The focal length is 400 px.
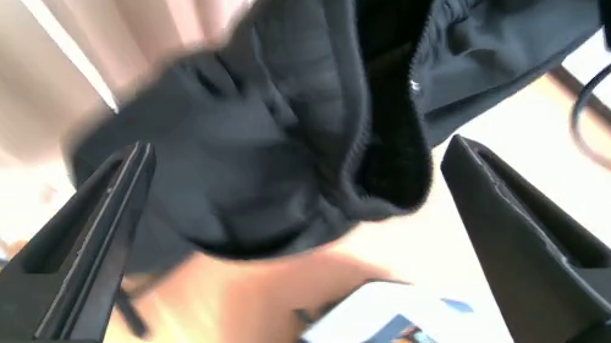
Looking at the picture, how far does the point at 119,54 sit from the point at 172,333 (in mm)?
850

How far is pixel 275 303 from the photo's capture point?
4.162ft

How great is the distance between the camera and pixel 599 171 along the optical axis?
58.88 inches

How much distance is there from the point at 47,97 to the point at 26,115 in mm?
61

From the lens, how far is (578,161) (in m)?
1.50

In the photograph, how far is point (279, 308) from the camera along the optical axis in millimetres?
1265

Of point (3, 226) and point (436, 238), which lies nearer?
point (3, 226)

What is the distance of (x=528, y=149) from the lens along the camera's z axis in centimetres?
150.5

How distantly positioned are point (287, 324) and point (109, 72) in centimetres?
89.4

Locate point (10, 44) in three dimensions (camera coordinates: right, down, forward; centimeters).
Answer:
(-53.8, -23.3, 67.5)

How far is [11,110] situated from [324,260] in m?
0.96

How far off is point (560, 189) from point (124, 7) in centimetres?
148.5

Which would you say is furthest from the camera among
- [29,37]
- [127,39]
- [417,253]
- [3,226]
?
[417,253]

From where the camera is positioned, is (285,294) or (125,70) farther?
(285,294)

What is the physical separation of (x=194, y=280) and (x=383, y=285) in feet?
1.97

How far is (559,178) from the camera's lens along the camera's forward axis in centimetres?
147.5

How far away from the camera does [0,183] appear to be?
3.064 ft

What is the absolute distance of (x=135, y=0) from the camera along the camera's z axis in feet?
2.64

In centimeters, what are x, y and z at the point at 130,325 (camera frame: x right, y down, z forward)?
(-55.2, 48.6, 120.7)

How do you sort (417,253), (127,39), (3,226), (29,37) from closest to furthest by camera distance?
1. (29,37)
2. (127,39)
3. (3,226)
4. (417,253)

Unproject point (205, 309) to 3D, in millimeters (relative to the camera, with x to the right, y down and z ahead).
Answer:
(-318, 441, 1247)

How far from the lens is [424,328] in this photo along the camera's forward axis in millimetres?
1074
